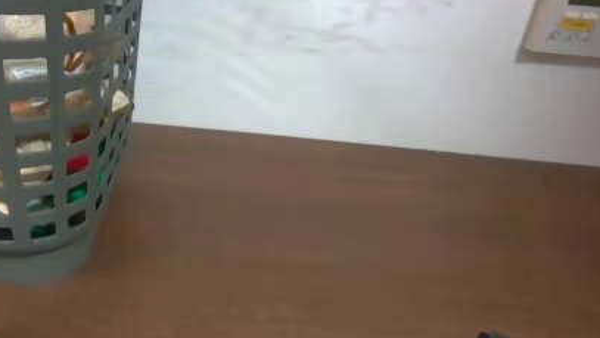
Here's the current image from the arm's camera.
Q: Do you think the spot at (x=501, y=251) or the spot at (x=187, y=114) is closer to the camera?
(A) the spot at (x=501, y=251) (B) the spot at (x=187, y=114)
A: A
Q: I'm wondering how far the spot at (x=187, y=114) is from the spot at (x=465, y=232).
(A) 7.3 in (B) 13.9 in
A: B
Q: Work out whether the spot at (x=395, y=284) or the spot at (x=465, y=232) is the more distant one.
(A) the spot at (x=465, y=232) (B) the spot at (x=395, y=284)
A: A
Q: What depth does the camera see the spot at (x=151, y=222) at?
(A) 16.5 in (B) 34.6 in
A: A
Q: What's the z-distance of the spot at (x=578, y=260) from the camera?
(A) 9.2 in (B) 18.7 in
A: B
Q: What's the depth to the spot at (x=72, y=239)?
(A) 12.7 in (B) 22.7 in (C) 71.9 in (D) 40.4 in
A: A
Q: Give an estimate of the distance between the spot at (x=72, y=239) and the spot at (x=501, y=251).
(A) 6.8 in (B) 69.6 in (C) 14.8 in (D) 32.1 in
A: C
